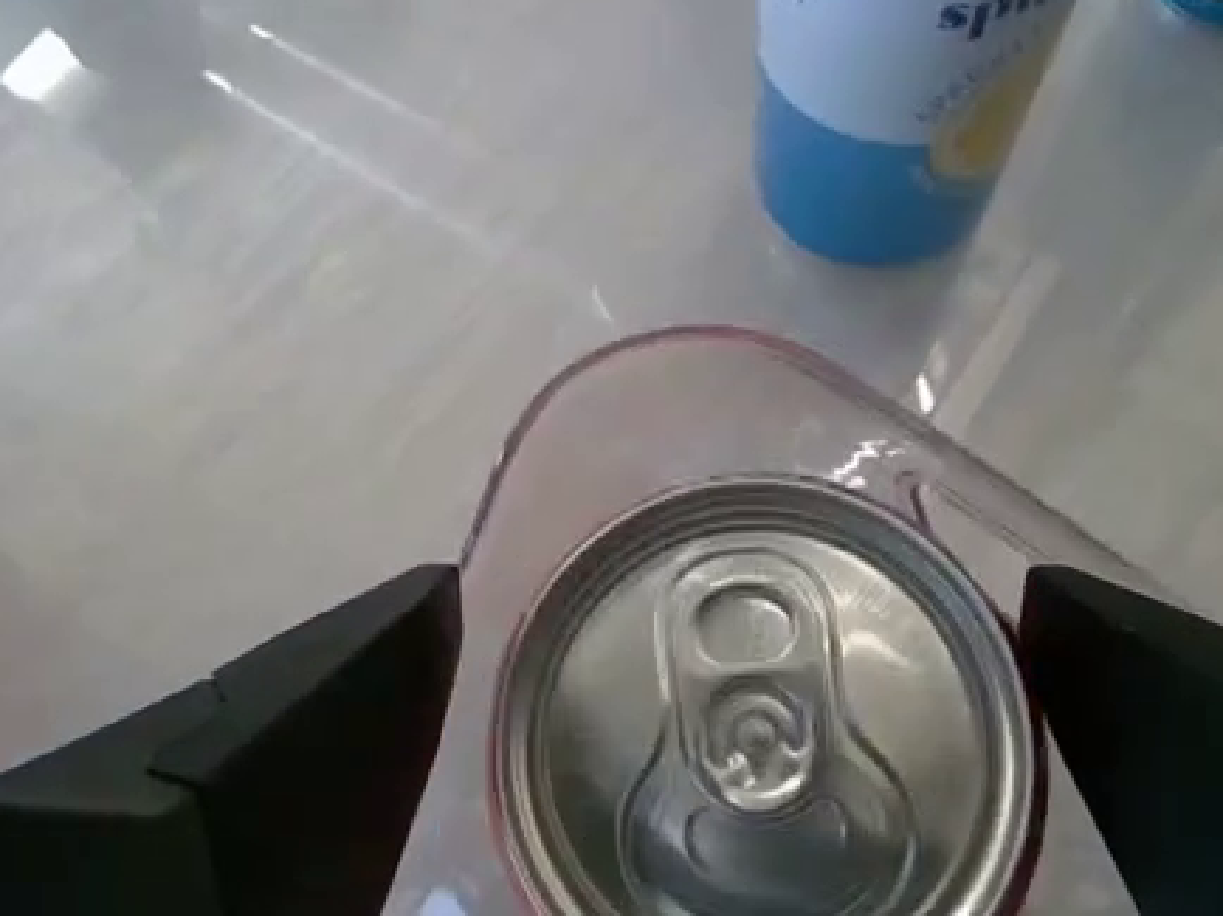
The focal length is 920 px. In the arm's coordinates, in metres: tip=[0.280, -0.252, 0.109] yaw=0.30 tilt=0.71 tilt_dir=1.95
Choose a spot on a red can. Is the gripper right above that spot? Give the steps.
Red can: at (750, 753)
Where the gripper would land: (755, 609)
Offset right in the picture ≈ -0.001 m
Offset up in the picture ≈ -0.017 m
Picture right, in the arm's axes = (cos(yaw), sin(yaw)) = (cos(0.30), sin(0.30)) = (0.955, 0.296)
Picture up, in the arm's axes = (-sin(yaw), cos(yaw)) = (-0.296, 0.955)
Move = offset right × picture right + offset up × picture up = -0.001 × (0.955, 0.296) + (-0.017) × (-0.296, 0.955) = (0.004, -0.017) m
Target = tip + move = (0.280, -0.252) + (0.004, -0.017) = (0.284, -0.269) m
Length of the move = √(0.004² + (-0.017)²) = 0.017 m
Lined up (within 0.02 m)? 0.017 < 0.02, so yes
